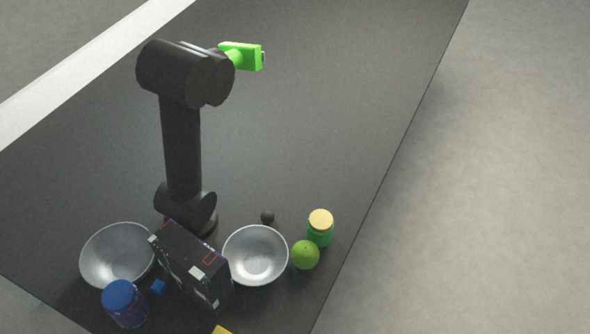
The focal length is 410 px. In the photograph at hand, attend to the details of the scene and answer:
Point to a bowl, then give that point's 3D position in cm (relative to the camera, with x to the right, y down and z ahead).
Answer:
(256, 255), at (-10.1, 23.0, 106.6)

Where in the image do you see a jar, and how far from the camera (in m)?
(320, 227), 1.017 m

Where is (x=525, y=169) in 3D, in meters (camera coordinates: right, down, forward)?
(1.235, 0.013, 2.183)

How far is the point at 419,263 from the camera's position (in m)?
1.830

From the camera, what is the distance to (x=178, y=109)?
0.822 m

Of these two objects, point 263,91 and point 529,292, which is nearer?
point 263,91

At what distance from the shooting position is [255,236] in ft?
3.536

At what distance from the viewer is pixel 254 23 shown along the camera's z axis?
1731 mm

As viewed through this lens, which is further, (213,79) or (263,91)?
(263,91)

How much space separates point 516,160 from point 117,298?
2.106 m

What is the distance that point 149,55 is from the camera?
0.776 m

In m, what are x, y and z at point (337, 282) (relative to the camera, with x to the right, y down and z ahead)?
(0.182, 0.501, 1.764)

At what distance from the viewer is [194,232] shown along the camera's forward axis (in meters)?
1.067

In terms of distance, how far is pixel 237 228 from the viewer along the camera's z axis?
44.00 inches

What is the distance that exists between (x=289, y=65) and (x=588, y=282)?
5.272ft

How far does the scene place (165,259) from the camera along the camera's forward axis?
86.8cm

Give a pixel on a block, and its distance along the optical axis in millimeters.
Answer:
[158, 287], 982 millimeters

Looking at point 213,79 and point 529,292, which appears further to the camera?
point 529,292

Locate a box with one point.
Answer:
[194,267]

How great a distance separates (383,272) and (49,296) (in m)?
1.284

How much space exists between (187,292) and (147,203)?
0.316 meters
